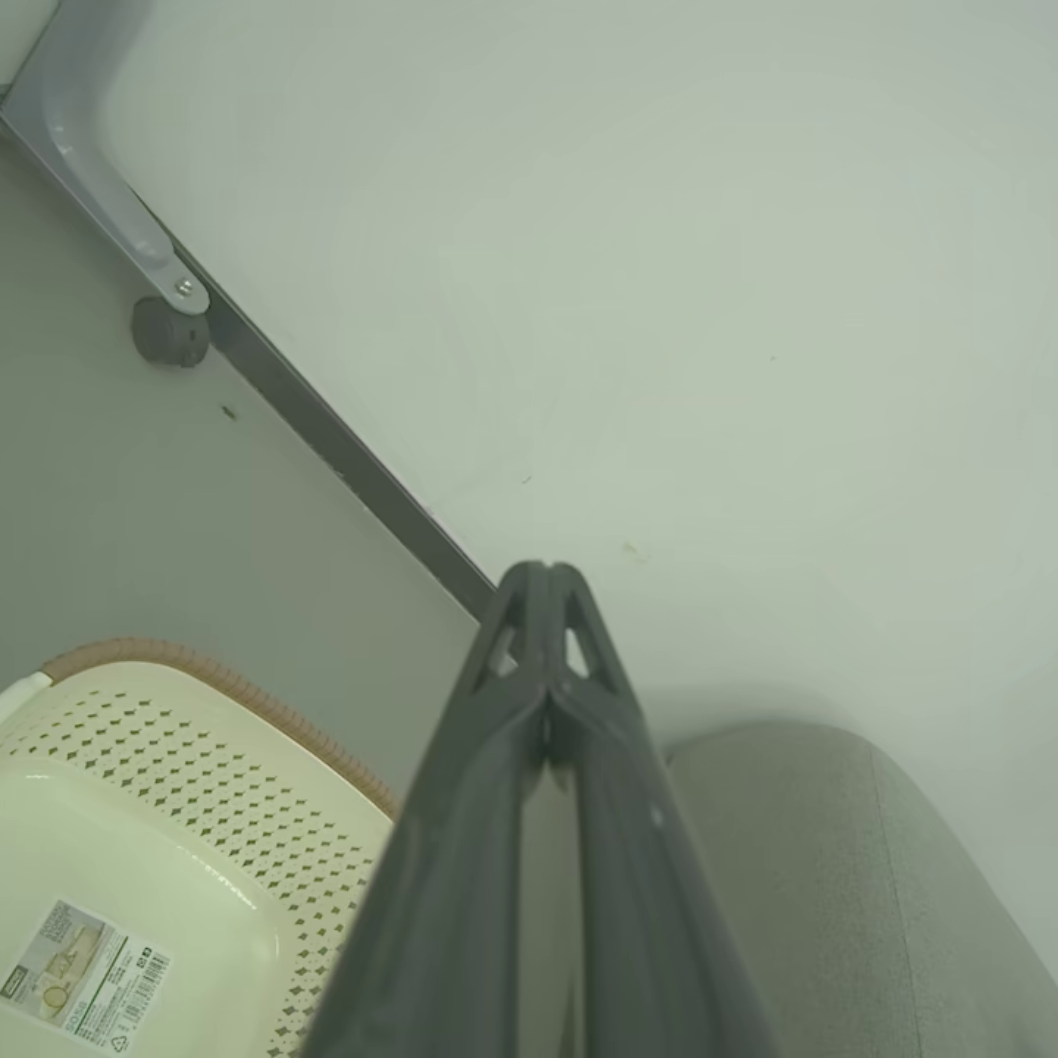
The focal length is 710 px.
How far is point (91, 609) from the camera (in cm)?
51.4
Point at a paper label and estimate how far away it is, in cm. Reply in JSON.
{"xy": [85, 979], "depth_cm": 40.9}
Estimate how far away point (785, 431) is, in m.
0.63
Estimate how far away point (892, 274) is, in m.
0.54
